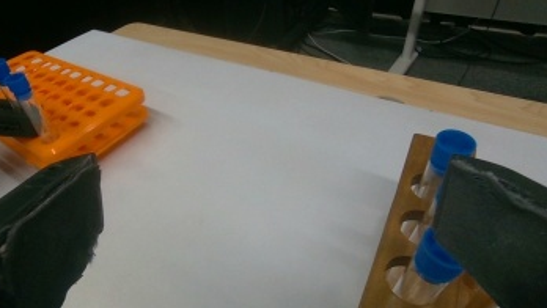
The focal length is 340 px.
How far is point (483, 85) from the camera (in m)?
1.411
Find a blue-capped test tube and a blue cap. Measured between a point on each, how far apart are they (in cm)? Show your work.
Blue-capped test tube: at (16, 80), depth ≈ 27.3 cm
Blue cap: at (456, 143), depth ≈ 15.2 cm
Offset across the image ≈ 27.9 cm
Depth offset = 27.3 - 15.2 = 12.1 cm
Distance = √(offset across the image² + depth offset²) = √(27.9² + 12.1²) = 30.4 cm
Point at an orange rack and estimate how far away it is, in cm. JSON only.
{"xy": [95, 110], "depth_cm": 35.2}
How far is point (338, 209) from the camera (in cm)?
28.2
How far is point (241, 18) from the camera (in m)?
1.564
